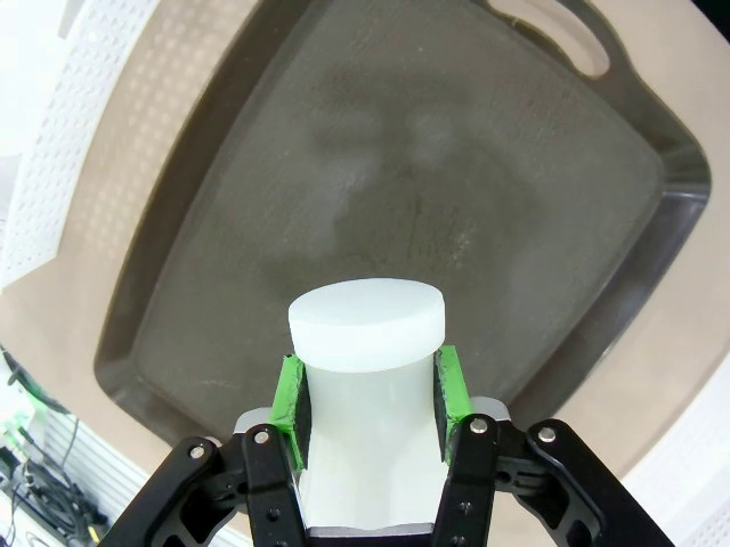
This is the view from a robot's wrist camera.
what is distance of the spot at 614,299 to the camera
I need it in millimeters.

Maybe 228 millimeters.

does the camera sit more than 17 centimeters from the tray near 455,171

yes

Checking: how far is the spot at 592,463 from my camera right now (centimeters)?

Its depth is about 8.1 centimeters.

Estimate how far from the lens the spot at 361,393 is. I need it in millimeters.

122 millimeters.

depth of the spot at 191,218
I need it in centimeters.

About 24.7 centimeters from the camera.

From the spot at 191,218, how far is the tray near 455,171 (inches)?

It's about 6.5 inches.

